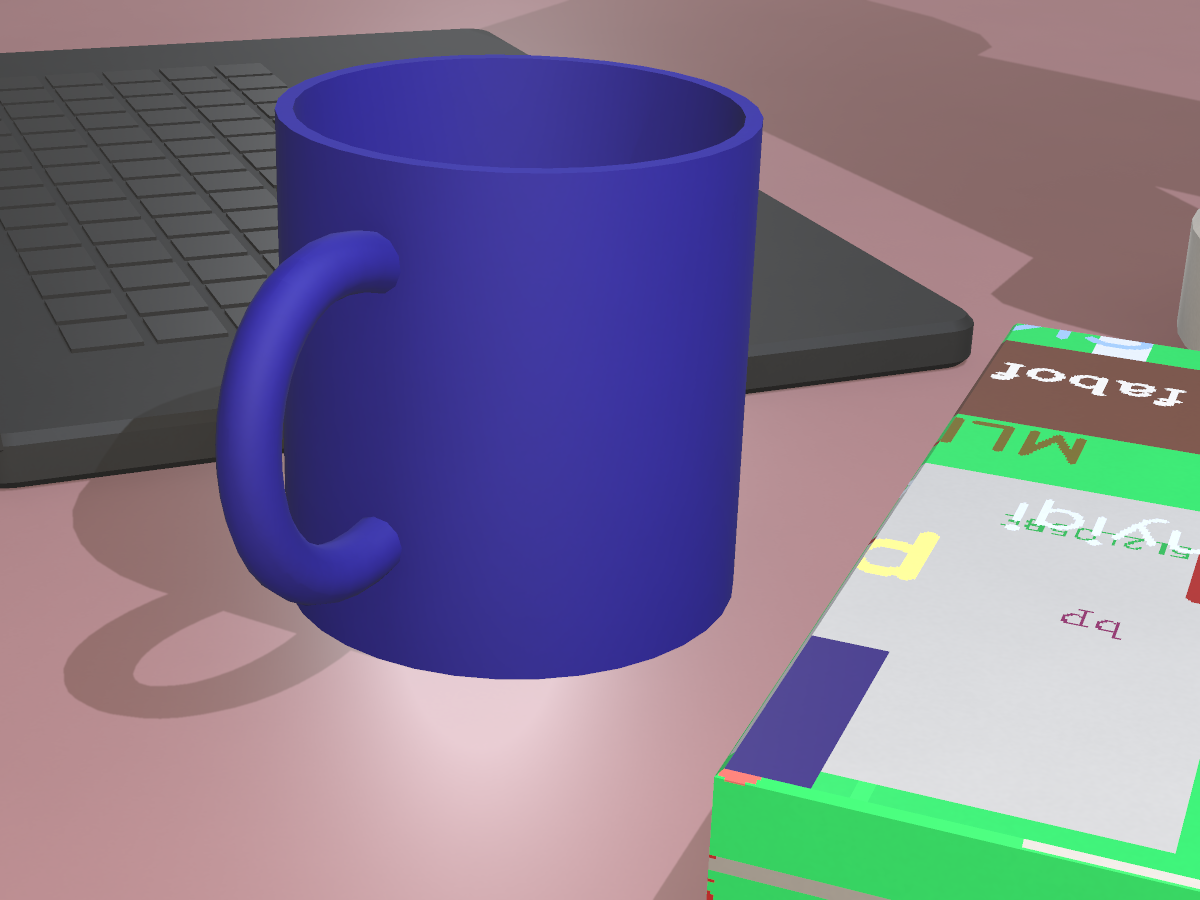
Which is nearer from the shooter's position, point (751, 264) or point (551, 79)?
point (751, 264)

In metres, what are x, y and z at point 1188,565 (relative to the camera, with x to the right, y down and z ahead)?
(0.075, 0.015, 0.269)

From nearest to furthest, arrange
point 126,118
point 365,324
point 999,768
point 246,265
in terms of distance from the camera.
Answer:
point 999,768 < point 365,324 < point 246,265 < point 126,118

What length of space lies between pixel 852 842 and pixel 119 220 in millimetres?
383

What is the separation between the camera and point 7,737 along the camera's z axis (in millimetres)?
335

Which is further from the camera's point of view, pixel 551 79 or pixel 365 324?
pixel 551 79

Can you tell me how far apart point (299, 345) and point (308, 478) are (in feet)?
0.173

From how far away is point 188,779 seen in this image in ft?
1.069

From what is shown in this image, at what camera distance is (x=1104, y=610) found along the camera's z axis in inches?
10.08

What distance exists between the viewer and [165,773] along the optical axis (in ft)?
1.074

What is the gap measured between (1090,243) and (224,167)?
0.250 meters

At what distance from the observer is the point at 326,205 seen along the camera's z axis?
33.9 centimetres

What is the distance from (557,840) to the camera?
314 mm

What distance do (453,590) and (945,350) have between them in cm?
18.9

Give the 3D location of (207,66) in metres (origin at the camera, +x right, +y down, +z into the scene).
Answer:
(-0.135, -0.132, 0.721)

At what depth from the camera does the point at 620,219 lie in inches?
13.00

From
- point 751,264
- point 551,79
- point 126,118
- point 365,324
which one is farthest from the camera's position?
point 126,118

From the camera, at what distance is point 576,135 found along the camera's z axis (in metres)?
0.402

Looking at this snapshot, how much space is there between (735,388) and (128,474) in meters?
0.139

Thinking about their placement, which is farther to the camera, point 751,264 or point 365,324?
point 751,264

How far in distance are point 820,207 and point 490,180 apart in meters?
0.318

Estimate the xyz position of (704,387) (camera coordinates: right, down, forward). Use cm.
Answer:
(1.8, -1.1, 35.4)

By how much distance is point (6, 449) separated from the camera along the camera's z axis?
418mm
